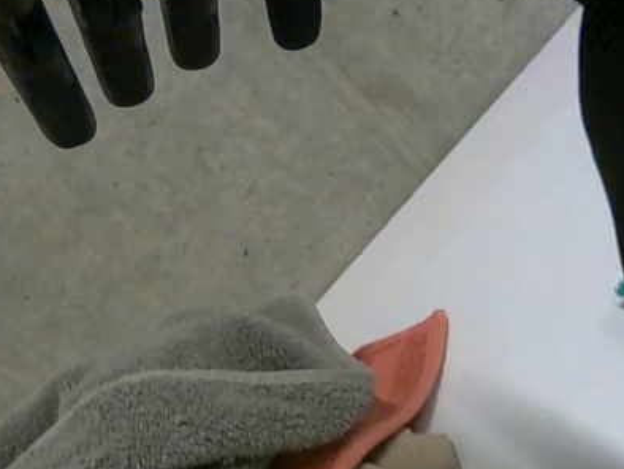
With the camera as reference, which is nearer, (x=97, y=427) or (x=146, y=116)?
(x=97, y=427)

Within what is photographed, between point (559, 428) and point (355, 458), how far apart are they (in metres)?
0.101

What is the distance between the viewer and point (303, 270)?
0.712 metres

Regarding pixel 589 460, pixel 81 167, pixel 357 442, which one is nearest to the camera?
pixel 589 460

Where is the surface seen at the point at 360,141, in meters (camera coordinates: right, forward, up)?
(0.055, 0.714, 0.103)

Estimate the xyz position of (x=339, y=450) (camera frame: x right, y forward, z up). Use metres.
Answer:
(0.015, 0.317, -0.113)

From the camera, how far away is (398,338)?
460 mm

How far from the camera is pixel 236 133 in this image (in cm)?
68.2

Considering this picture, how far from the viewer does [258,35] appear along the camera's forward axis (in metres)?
0.677

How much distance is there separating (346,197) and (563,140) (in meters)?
0.264

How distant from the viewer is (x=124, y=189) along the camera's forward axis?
66.0 centimetres

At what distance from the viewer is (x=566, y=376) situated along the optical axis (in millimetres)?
310

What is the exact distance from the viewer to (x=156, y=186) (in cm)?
66.7

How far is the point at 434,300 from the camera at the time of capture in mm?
482

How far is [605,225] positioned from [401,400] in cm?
16.5

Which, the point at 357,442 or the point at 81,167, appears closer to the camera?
the point at 357,442

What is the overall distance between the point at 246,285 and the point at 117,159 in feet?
0.630

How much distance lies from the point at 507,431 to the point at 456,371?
2.97 inches

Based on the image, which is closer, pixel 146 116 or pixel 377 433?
pixel 377 433

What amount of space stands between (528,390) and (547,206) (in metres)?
0.175

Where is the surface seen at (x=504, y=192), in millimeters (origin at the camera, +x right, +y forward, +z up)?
(163, 530, 35)

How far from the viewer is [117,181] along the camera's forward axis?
2.159 feet

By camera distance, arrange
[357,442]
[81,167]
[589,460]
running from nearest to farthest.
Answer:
1. [589,460]
2. [357,442]
3. [81,167]
